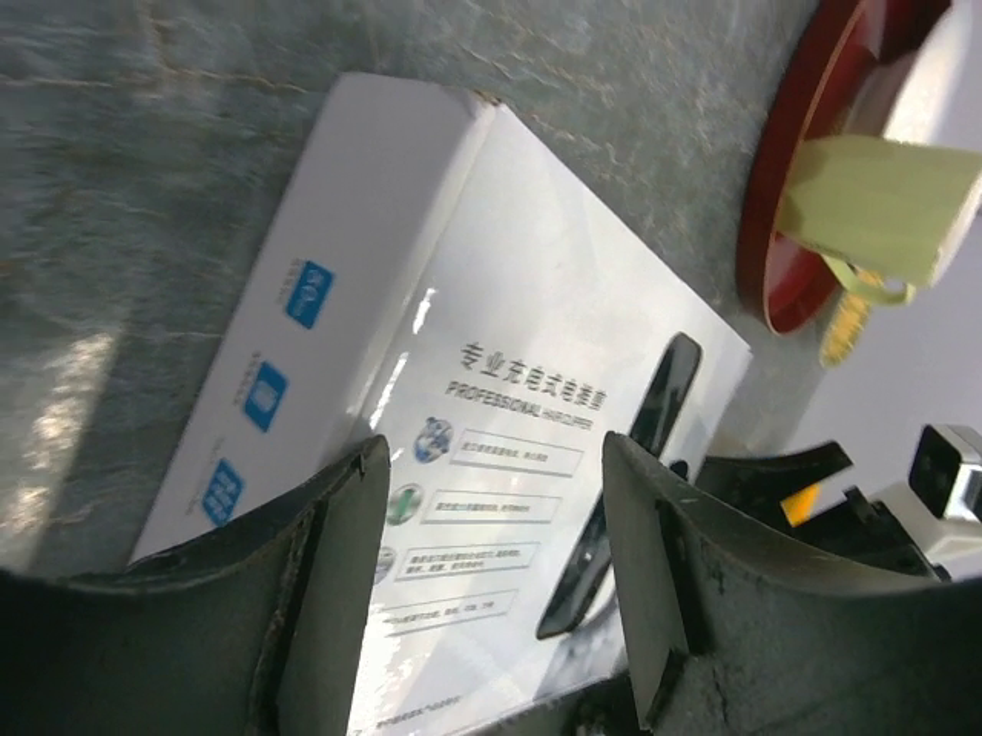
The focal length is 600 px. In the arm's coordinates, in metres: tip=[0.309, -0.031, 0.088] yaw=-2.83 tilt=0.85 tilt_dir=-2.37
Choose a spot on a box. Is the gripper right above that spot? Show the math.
Box: pixel (448, 299)
Spot straight below the gripper: (439, 413)
Error right in the picture ≈ 0.004 m
Error up in the picture ≈ 0.032 m
Picture right, in the arm's axes = (cos(yaw), sin(yaw)) = (cos(-2.83), sin(-2.83)) = (-0.952, -0.307)
Picture up, in the arm's axes = (-sin(yaw), cos(yaw)) = (0.307, -0.952)
Move = error right × picture right + error up × picture up = 0.004 × (-0.952, -0.307) + 0.032 × (0.307, -0.952) = (0.006, -0.032) m
Goal = tip + move = (0.309, -0.031) + (0.006, -0.032) = (0.315, -0.063) m
Distance to move = √(0.006² + (-0.032)²) = 0.033 m
Lined up (within 0.02 m)? 0.033 ≥ 0.02, so no
